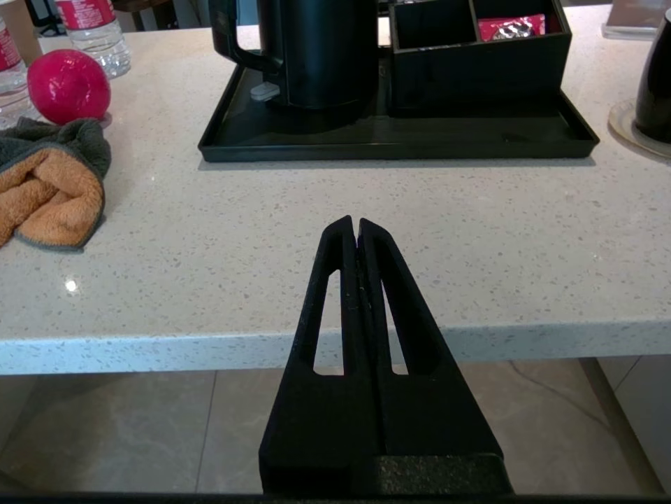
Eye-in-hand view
Locate the counter with one point.

(251, 271)

Guess how far the surface at (161, 425) is from the lens. No need to be exact.

108 cm

Tell me the distance from the viewpoint to the surface at (589, 148). No need to be exact.

41 cm

